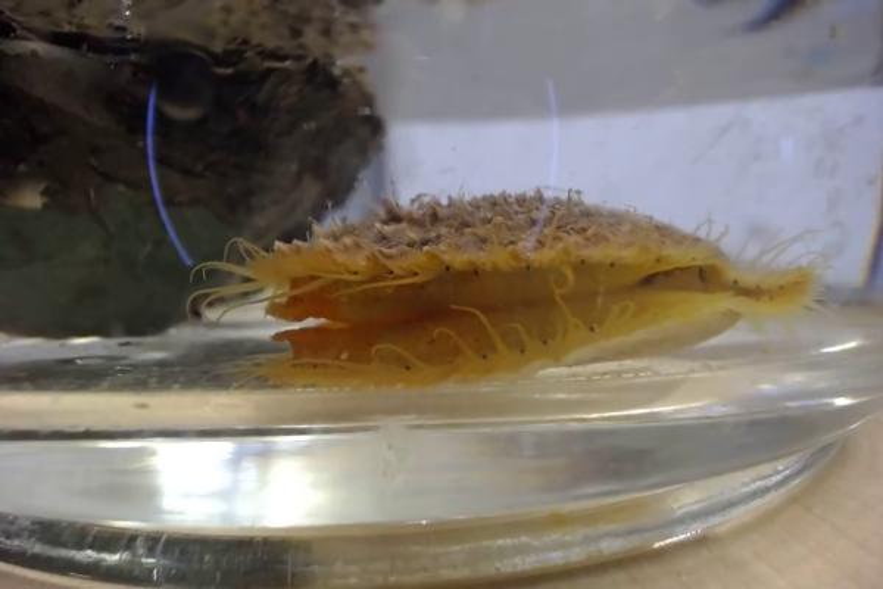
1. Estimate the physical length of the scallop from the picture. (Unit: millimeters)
73 millimeters.
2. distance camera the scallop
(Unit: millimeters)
155 millimeters.
